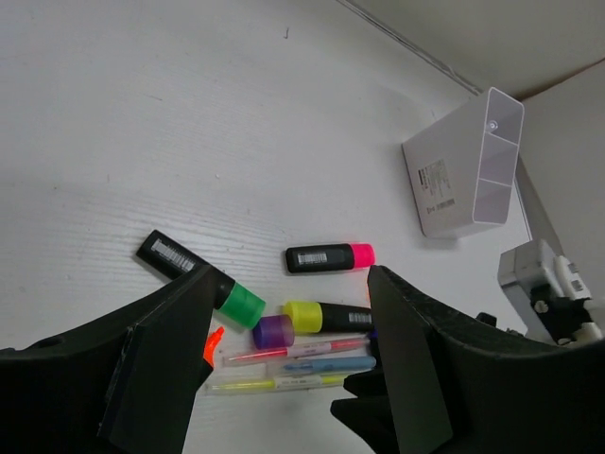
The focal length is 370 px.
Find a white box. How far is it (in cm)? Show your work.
Position in the image: (460, 160)
Opposite edges: (458, 108), (487, 229)
Size in the image = sqrt((487 - 458)^2 + (229 - 108)^2) = 124 px
Physical size: about 15.3 cm
Depth = focal length * physical size / size in the image = 370 * 15.3 / 124 = 45.7 cm
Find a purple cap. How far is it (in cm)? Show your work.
Position in the image: (274, 331)
Opposite edges: (252, 333), (293, 330)
Size in the image = sqrt((293 - 252)^2 + (333 - 330)^2) = 41 px
Physical size: about 3.3 cm
Depth = focal length * physical size / size in the image = 370 * 3.3 / 41 = 29.8 cm
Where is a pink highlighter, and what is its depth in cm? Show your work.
Position in the image: (326, 257)
Opposite edges: (329, 245), (331, 270)
Size in the image = sqrt((331 - 329)^2 + (270 - 245)^2) = 25 px
Physical size: about 2.5 cm
Depth = focal length * physical size / size in the image = 370 * 2.5 / 25 = 37.0 cm
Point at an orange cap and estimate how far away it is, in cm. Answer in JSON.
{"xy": [215, 338], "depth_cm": 27.1}
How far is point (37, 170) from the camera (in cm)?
24.2
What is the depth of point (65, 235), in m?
0.241
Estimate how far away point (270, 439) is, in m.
0.285
